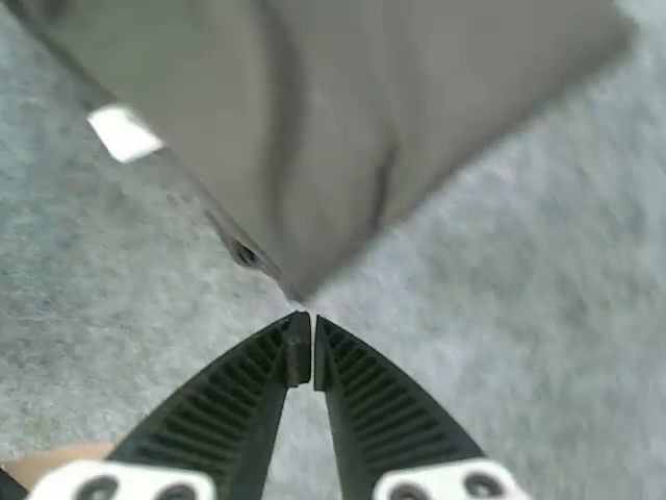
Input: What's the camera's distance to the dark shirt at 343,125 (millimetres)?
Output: 181
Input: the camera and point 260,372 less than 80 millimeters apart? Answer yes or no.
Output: No.
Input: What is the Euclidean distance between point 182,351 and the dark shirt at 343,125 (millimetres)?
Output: 119
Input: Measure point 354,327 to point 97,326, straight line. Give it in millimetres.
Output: 110
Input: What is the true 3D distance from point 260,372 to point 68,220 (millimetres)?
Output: 128
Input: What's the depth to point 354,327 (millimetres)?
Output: 208
